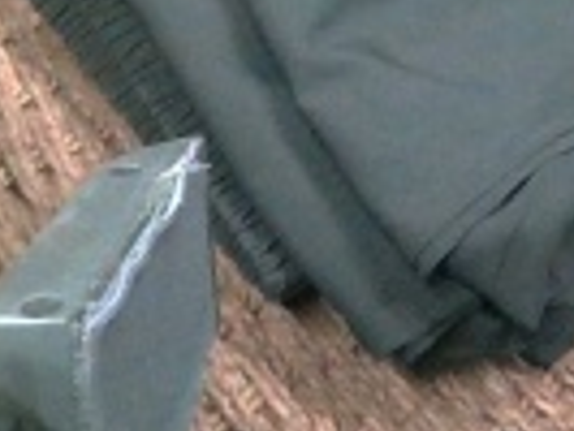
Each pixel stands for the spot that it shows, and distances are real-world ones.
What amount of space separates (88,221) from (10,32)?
0.259 m

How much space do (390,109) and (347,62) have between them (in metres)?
0.018

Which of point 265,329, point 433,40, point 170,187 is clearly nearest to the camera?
point 170,187

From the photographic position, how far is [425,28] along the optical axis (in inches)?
9.99

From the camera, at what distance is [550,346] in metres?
0.272

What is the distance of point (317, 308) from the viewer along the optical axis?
0.289 meters

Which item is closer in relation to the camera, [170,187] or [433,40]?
[170,187]

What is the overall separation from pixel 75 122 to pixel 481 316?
0.475 ft

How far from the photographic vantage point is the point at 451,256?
0.224 m

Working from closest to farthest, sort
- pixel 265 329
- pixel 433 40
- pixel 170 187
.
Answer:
pixel 170 187 < pixel 433 40 < pixel 265 329

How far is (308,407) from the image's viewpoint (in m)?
0.275

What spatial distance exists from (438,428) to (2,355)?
218mm

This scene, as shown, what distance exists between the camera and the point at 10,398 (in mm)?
72

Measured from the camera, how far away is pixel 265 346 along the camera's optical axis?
0.930 ft

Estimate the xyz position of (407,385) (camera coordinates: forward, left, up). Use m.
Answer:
(0.278, -0.036, -0.050)

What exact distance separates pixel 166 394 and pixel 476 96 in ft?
0.563

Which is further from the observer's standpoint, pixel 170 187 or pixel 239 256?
pixel 239 256

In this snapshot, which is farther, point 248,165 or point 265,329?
point 265,329

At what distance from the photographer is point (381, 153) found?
0.235 meters

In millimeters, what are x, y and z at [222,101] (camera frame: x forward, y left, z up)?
(258, 17, 31)

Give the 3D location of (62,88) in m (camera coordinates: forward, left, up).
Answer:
(0.316, 0.072, 0.042)

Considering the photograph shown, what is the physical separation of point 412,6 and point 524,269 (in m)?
0.083

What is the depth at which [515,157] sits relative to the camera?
229mm
